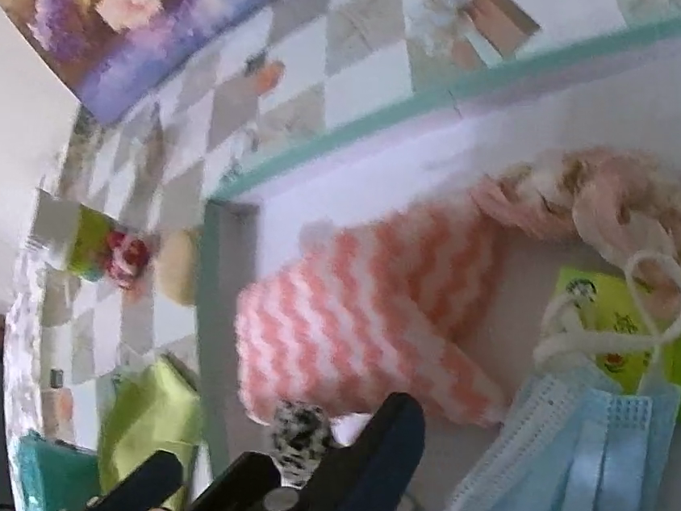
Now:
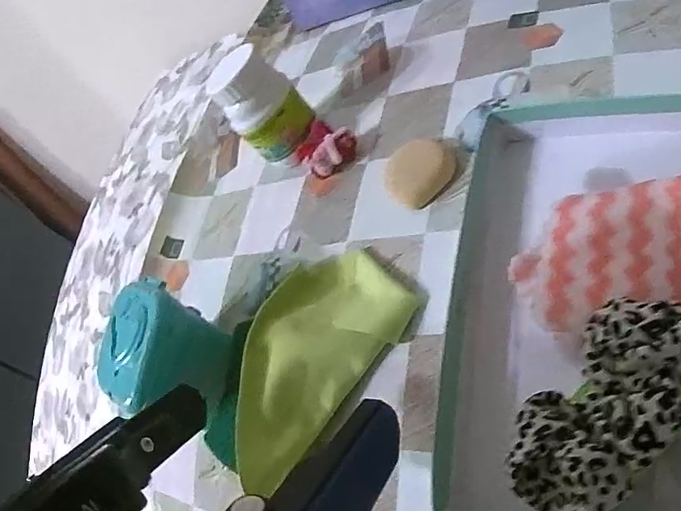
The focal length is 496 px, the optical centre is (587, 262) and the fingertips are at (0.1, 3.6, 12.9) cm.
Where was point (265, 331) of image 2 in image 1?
[112, 454]
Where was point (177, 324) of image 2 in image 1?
[56, 466]
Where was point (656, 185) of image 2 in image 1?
[295, 266]
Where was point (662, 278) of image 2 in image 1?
[329, 366]
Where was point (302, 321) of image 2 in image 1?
[133, 439]
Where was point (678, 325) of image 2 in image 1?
[314, 436]
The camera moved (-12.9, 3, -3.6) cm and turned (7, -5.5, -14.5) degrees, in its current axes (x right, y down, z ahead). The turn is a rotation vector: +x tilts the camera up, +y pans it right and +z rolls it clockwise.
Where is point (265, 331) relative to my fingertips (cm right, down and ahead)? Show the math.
Match in image 1: (112, 454)
Lens distortion: too large to triangulate
Estimated depth ~ 24.5 cm
Right of the camera ~ -18.8 cm
Down from the camera ~ 4.0 cm
From the fingertips = (right, down, depth) - fingertips = (-18.8, 4.0, 24.5) - (0.1, 3.6, 12.9) = (-18.9, 0.4, 11.6) cm
Between the fingers? no
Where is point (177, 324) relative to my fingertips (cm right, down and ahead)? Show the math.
Match in image 1: (56, 466)
Lens distortion: too large to triangulate
Estimated depth ~ 21.8 cm
Right of the camera ~ -24.3 cm
Down from the camera ~ 3.7 cm
From the fingertips = (right, down, depth) - fingertips = (-24.3, 3.7, 21.8) - (0.1, 3.6, 12.9) = (-24.4, 0.1, 8.9) cm
Between the fingers? no
